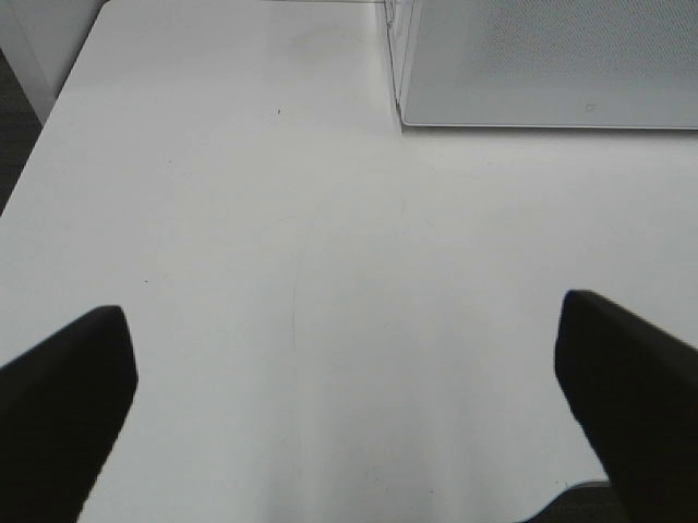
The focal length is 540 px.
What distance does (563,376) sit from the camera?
0.398ft

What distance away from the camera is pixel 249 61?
0.605 metres

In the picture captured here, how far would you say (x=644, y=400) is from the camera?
93mm

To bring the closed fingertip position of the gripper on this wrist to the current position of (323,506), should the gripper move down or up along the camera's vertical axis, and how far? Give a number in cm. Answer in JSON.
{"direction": "down", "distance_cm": 13.0}

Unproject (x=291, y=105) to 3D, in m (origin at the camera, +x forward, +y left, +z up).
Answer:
(0.561, 0.057, 0.138)

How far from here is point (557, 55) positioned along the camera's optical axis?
46.8 centimetres

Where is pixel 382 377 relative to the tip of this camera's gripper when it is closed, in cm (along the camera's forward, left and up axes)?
(25.9, -2.5, -6.7)

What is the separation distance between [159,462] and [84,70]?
17.12 inches

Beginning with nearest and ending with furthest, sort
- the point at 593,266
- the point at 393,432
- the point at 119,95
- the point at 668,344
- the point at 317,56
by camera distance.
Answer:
the point at 668,344, the point at 393,432, the point at 593,266, the point at 119,95, the point at 317,56

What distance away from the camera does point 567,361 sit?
119mm

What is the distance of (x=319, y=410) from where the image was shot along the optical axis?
36.3cm

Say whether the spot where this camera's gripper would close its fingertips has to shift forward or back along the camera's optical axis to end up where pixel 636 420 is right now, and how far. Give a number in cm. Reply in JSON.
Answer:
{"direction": "back", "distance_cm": 2.5}

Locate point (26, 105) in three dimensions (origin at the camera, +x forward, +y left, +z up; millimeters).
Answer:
(589, 347, 144)

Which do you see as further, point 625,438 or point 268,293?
point 268,293

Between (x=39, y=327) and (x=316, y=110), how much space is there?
31.9 cm

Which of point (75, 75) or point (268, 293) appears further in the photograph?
point (75, 75)

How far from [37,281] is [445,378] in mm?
316

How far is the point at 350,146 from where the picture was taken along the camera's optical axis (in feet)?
1.724

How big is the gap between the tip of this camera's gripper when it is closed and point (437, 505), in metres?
0.253

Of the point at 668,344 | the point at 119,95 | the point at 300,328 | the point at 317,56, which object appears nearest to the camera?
the point at 668,344

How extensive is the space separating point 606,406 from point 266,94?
0.519 m

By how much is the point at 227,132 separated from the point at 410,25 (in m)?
0.202

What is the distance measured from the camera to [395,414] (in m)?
0.363

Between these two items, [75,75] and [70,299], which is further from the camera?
[75,75]

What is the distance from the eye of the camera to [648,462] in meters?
0.092

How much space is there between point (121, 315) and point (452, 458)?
0.288 m

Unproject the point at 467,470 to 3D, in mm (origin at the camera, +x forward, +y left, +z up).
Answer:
(343, -76, -147)
